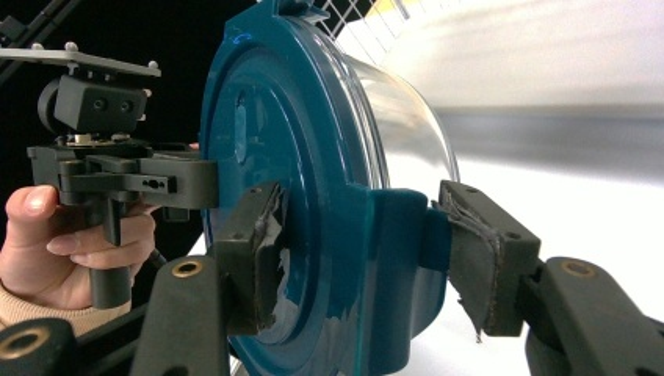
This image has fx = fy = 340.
Range to point <547, 41>? -> 27.9 centimeters
Range to point <454, 58>? -> 34.1 centimeters
Range to point <505, 284>? -> 6.9 centimeters
Range to point <315, 287>? -> 9.1 centimeters
Range to point <484, 16>? -> 34.9 centimeters
Range to point <603, 57>? -> 24.0 centimeters
How far does point <30, 249> lie from the point of view of this shot? -> 20.8 centimeters
If you measured straight from point <505, 284> to point <454, 58> with a ruler, what would you get? -> 32.3 centimeters
